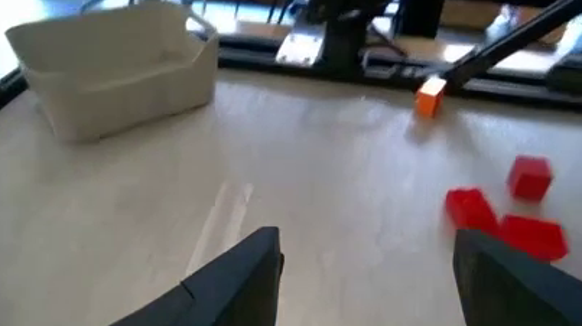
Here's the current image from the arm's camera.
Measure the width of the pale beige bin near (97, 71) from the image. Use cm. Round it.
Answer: 18 centimetres
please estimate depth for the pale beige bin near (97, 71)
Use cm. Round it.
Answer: 55 centimetres
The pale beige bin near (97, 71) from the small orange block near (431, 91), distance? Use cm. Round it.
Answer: 39 centimetres
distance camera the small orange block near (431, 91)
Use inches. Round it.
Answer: 21 inches
